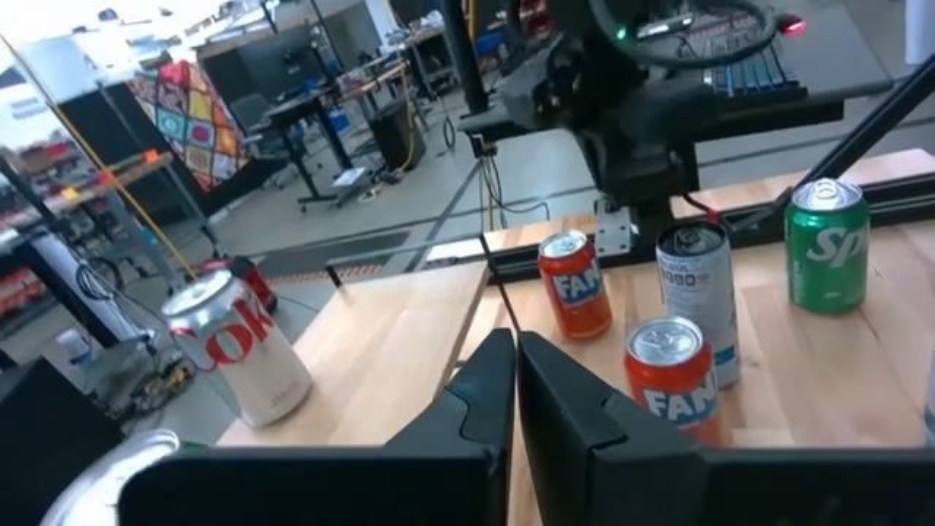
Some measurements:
[request] Is less or more of the green can at (x=829, y=211) found on the photo's left half than on its right half?
[reply] Less
[request] Which way should the wrist camera pan, right or left, to bring the green can at (x=829, y=211) to the middle of the image?
[reply] Right
